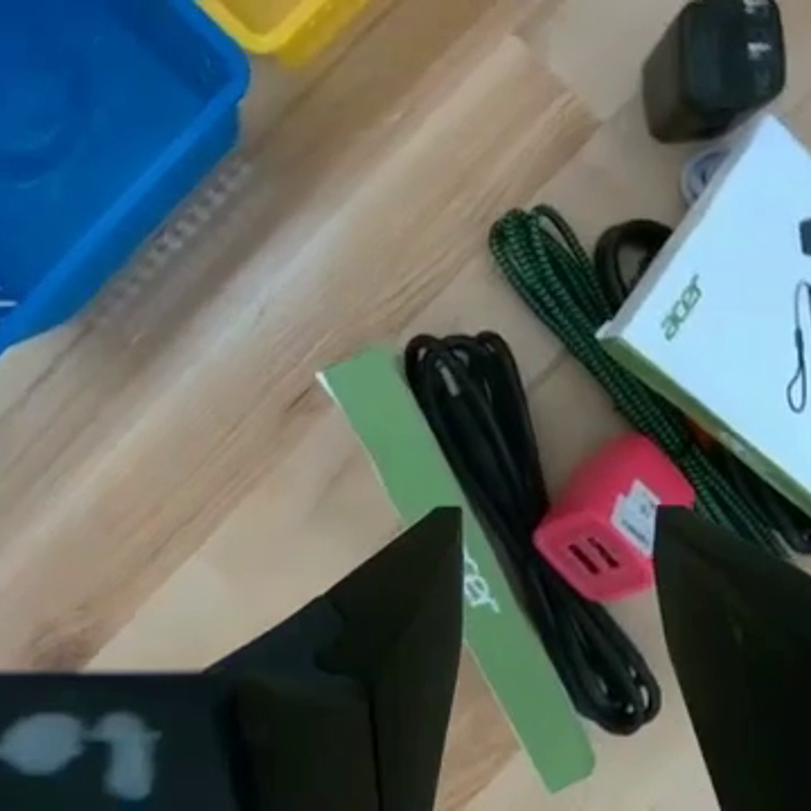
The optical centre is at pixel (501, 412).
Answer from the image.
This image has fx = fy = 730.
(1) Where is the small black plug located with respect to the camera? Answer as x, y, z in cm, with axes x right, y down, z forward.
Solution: (6.4, -10.6, 21.5)
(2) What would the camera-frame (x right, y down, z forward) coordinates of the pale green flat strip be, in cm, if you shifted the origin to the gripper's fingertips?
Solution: (-1.0, 3.6, 6.4)
